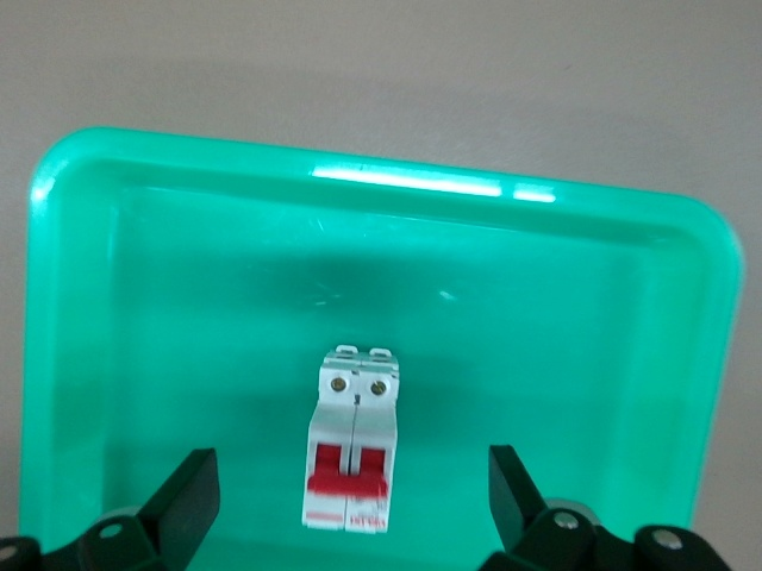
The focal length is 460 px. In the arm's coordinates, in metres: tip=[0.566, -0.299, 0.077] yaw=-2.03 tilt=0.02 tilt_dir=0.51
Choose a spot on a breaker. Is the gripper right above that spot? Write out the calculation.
Breaker: pixel (351, 457)
Going straight down, the gripper lands at: (357, 428)
Offset right in the picture ≈ -0.002 m
Offset up in the picture ≈ -0.011 m
Picture right, in the arm's axes = (cos(yaw), sin(yaw)) = (cos(-2.03), sin(-2.03)) = (-0.443, -0.896)
Picture up, in the arm's axes = (-sin(yaw), cos(yaw)) = (0.896, -0.443)
Move = offset right × picture right + offset up × picture up = -0.002 × (-0.443, -0.896) + (-0.011) × (0.896, -0.443) = (-0.009, 0.007) m
Goal = tip + move = (0.566, -0.299) + (-0.009, 0.007) = (0.557, -0.292) m
Distance to move = √((-0.009)² + 0.007²) = 0.011 m
Lined up (within 0.02 m)? 0.011 < 0.02, so yes
